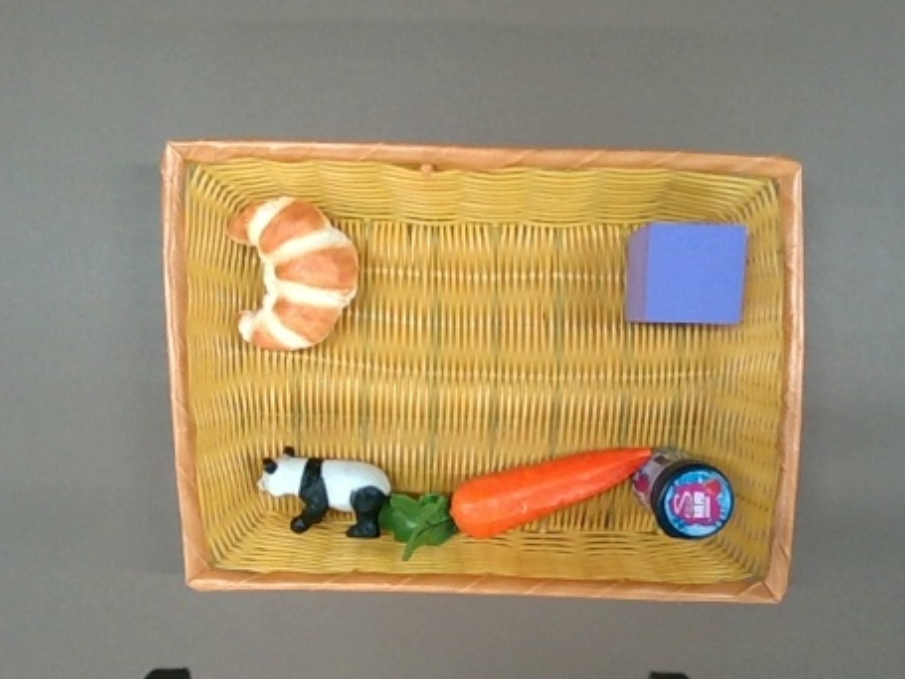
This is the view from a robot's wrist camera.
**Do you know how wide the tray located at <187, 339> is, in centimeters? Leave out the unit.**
27.8

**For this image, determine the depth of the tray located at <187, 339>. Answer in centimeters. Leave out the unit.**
49.0

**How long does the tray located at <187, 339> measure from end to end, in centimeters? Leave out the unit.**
39.7

